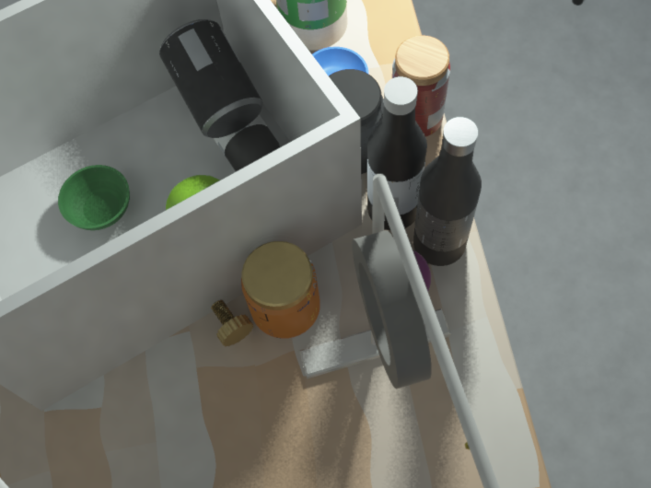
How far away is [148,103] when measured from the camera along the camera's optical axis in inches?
40.16

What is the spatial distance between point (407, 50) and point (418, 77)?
1.48 inches

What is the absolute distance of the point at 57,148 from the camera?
3.277ft

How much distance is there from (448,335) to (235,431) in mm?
246

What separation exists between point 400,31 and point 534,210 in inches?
35.88

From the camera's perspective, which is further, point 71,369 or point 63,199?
point 63,199

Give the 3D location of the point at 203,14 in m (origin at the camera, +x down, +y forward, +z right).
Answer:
(-0.266, 0.953, -0.142)

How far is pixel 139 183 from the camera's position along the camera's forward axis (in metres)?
0.973

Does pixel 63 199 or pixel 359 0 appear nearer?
pixel 63 199

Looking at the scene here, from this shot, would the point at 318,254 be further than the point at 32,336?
Yes

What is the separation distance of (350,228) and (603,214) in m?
1.094

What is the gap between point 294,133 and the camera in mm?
948

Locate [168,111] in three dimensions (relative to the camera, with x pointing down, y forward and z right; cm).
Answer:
(-16.3, 101.4, -19.4)

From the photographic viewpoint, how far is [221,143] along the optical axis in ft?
3.090

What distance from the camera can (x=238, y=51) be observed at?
98.6 centimetres

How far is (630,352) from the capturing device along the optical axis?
67.34 inches

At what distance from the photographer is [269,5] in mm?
799
